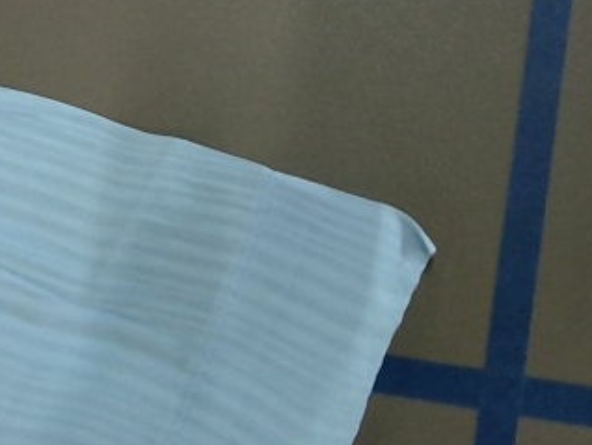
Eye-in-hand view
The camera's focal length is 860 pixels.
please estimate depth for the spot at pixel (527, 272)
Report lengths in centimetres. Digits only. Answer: 21.8
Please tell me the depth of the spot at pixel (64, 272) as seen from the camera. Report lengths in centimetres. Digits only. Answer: 22.3
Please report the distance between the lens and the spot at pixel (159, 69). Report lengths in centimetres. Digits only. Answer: 22.6
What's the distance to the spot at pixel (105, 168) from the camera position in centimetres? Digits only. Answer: 22.3
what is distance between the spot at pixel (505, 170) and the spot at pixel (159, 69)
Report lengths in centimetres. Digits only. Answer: 9.4
